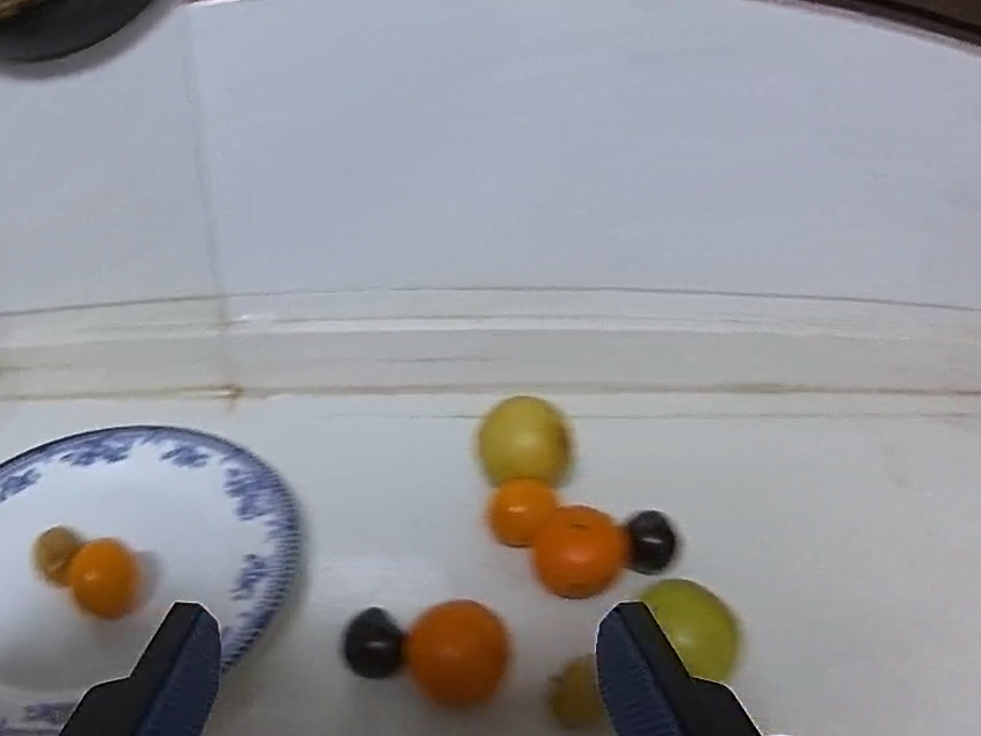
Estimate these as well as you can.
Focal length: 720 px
[request] Turn the image a quarter turn counterclockwise. Which of the orange at 458,650 or the yellow-green fruit at 523,436 would then be further left?
[A] the yellow-green fruit
[B] the orange
[reply] A
[request] If the orange at 458,650 is going to bump into the green fruit at 703,629 by moving sideways, it has to move which way in the picture, left or right?
[A] right
[B] left
[reply] A
[request] From the middle of the image, which direction, right or left, should a sideways sweep go so that it meets the green fruit at 703,629 on its way to the border?
[A] right
[B] left
[reply] A
